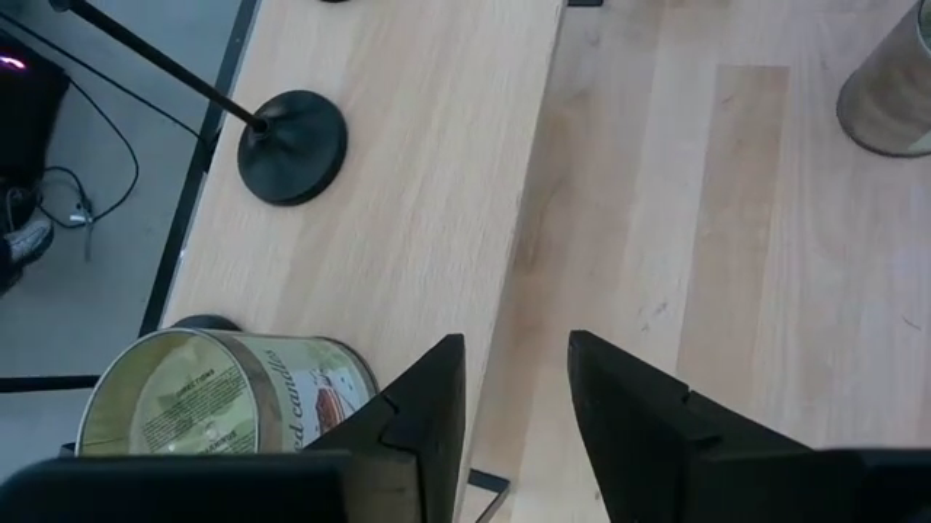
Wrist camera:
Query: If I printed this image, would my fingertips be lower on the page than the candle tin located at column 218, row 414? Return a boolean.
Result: False
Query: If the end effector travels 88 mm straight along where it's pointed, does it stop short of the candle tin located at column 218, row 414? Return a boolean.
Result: False
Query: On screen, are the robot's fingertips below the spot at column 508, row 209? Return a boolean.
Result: True
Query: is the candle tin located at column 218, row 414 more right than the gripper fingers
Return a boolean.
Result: False
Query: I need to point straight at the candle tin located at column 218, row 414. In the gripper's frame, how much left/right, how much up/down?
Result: Left 104 mm, down 57 mm
